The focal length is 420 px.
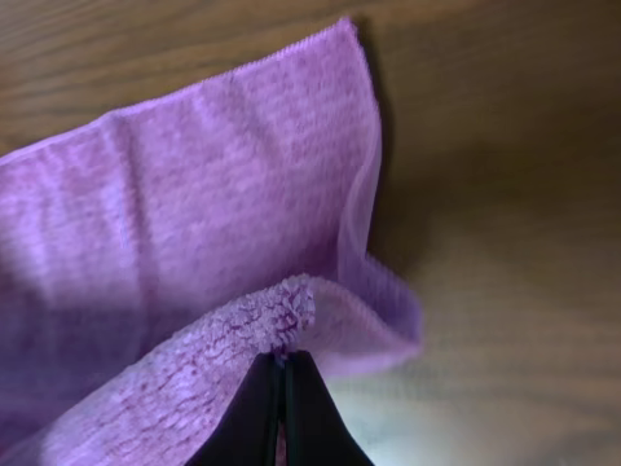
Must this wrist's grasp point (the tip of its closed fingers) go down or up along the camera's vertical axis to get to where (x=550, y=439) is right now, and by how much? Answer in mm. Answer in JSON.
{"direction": "down", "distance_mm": 47}

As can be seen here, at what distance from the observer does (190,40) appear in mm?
236

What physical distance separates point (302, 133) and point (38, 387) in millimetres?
217

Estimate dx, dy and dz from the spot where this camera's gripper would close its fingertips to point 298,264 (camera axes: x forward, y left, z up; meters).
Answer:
(0.111, -0.001, 0.019)

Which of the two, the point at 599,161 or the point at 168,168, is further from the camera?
the point at 168,168

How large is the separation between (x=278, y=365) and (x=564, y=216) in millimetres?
140

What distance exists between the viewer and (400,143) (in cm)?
19.6

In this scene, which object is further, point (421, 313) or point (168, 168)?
point (168, 168)

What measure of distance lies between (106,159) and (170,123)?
46mm

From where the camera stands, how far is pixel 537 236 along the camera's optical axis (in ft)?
0.581

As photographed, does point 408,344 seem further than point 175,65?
No

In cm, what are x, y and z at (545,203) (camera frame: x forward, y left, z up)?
(17.7, -9.5, 1.2)

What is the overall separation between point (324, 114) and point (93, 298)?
169 millimetres

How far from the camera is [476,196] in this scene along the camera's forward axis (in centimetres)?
18.5

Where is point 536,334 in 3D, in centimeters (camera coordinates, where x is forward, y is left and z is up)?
(17.5, -9.0, -4.1)

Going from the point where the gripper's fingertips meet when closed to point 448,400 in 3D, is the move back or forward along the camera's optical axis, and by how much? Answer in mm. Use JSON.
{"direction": "forward", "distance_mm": 87}

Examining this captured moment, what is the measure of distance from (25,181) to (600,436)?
0.330 meters

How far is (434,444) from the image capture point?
182 millimetres

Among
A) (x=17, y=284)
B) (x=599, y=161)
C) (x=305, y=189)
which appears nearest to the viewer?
(x=599, y=161)

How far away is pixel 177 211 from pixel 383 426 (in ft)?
0.490

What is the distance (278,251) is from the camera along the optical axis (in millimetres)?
209

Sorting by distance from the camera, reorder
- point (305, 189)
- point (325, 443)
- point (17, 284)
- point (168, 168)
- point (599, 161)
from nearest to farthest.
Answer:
point (325, 443) < point (599, 161) < point (305, 189) < point (168, 168) < point (17, 284)

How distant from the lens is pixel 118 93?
248 millimetres

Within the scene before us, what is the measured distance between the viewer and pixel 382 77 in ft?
0.660

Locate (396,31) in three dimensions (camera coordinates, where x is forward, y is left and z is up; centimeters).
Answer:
(20.1, -4.0, 9.5)

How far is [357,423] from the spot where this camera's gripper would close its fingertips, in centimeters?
11.4

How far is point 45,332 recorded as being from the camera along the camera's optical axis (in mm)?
250
